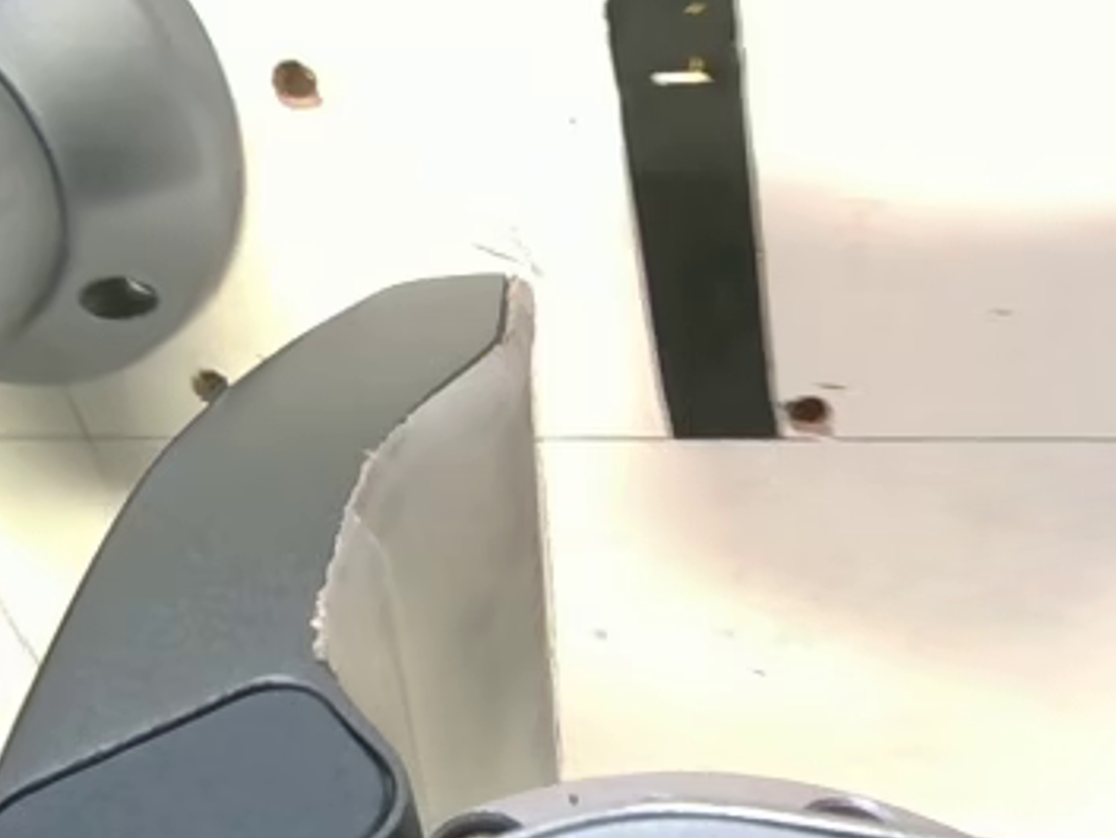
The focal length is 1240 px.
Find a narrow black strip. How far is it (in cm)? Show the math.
Position in the image: (659, 23)
Edges: (611, 45), (737, 32)
Size in pixels = sqrt((737 - 611)^2 + (45 - 32)^2) = 127 px
Actual size: about 1.9 cm
Depth = focal length * actual size / size in pixels = 1240 * 1.9 / 127 = 18.6 cm
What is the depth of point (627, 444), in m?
0.231
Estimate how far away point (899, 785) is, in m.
0.269
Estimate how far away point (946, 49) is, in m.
0.175
